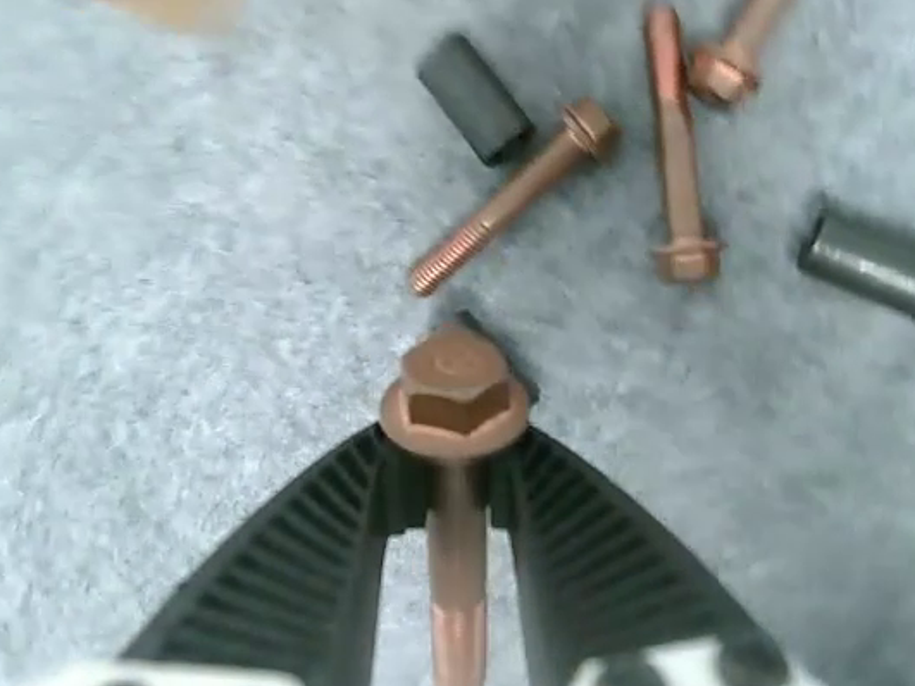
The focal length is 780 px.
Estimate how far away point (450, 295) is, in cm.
20.4
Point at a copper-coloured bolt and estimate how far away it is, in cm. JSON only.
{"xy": [454, 411], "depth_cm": 11.4}
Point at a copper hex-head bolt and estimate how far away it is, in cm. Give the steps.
Location: (588, 137)
Edge pixels: (432, 292), (605, 112)
Size in the image = √((605 − 432)² + (292 − 112)²) = 250 px
True size ≈ 6.0 cm
Depth = focal length × true size / size in the image = 780 × 6.0 / 250 = 18.7 cm
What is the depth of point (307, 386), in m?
0.21
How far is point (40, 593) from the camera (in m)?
0.23
